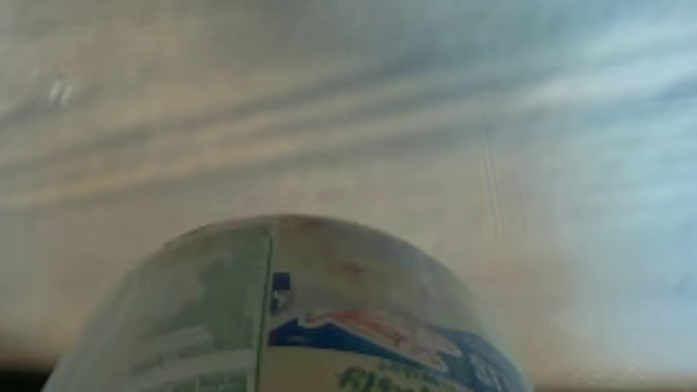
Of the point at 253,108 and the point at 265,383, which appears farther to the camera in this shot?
the point at 253,108

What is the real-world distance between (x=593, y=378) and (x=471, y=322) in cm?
22.5

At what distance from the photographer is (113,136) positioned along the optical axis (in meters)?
0.21

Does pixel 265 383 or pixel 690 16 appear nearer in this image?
pixel 265 383

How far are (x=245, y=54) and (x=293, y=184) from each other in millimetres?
51

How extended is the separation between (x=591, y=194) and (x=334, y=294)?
0.13 m

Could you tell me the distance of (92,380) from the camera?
8.3 cm

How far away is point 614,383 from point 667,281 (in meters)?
0.08

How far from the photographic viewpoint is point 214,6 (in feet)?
0.55

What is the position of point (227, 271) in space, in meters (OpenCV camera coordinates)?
(-0.014, 0.009, 0.094)

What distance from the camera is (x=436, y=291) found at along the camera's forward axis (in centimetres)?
9.8

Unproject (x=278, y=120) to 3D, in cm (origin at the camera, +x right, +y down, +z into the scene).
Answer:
(-1.7, -1.8, 19.6)

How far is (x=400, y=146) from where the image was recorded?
198mm

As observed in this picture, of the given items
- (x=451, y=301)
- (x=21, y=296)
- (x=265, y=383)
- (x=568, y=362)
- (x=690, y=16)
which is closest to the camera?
(x=265, y=383)

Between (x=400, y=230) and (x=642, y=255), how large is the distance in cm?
6.5

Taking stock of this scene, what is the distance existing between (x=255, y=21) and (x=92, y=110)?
61 mm

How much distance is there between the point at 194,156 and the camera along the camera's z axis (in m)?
0.22

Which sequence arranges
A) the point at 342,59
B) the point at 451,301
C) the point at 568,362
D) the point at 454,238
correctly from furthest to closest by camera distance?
the point at 568,362 → the point at 454,238 → the point at 342,59 → the point at 451,301

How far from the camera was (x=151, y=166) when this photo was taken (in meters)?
0.23

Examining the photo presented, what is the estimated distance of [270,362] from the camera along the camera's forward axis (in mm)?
77

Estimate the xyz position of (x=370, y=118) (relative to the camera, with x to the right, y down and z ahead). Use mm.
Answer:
(5, -18, 190)

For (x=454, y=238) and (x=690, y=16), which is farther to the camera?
(x=454, y=238)

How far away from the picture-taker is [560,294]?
25.0cm
